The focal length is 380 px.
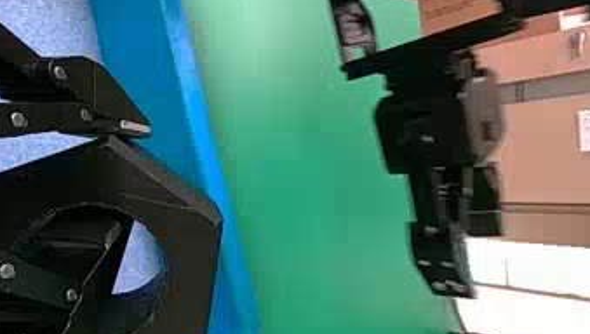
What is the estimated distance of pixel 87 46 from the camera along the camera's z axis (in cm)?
31.4

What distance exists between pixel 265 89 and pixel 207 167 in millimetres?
217

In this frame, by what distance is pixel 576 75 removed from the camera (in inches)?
69.33

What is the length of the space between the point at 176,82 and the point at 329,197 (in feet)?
1.12

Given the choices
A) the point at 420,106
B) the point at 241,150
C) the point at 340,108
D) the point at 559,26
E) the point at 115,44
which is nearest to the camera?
the point at 420,106

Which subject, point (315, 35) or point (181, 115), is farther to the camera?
point (315, 35)

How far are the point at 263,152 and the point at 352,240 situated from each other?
0.777 ft

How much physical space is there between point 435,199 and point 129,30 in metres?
0.26

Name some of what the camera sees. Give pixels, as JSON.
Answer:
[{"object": "nut", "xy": [192, 270]}]

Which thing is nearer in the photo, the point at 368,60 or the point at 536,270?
the point at 368,60

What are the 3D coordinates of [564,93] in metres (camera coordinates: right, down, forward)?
(1.318, -0.362, 1.806)

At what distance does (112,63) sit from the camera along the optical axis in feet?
1.04

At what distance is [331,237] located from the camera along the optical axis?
56.5cm

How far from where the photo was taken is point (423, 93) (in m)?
0.21

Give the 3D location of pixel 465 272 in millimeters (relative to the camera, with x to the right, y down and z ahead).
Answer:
(97, 60, 209)

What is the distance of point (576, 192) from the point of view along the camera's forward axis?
6.053 ft

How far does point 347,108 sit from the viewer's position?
61.1cm

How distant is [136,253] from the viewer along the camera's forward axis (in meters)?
0.33
